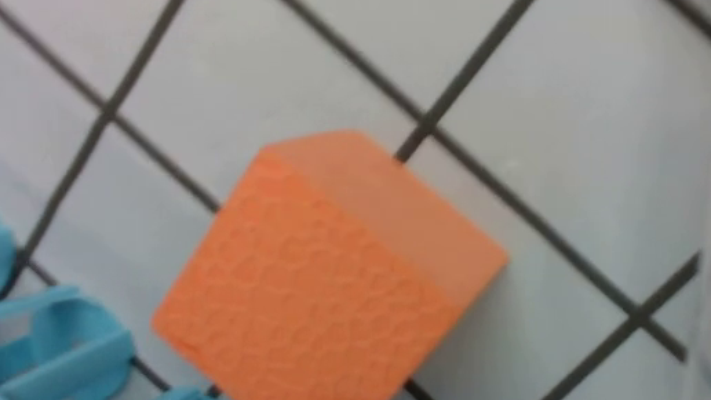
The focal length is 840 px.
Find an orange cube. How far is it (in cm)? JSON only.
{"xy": [327, 313], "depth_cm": 12.4}
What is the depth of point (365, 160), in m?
0.141
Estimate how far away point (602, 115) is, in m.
0.138
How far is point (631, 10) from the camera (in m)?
0.132
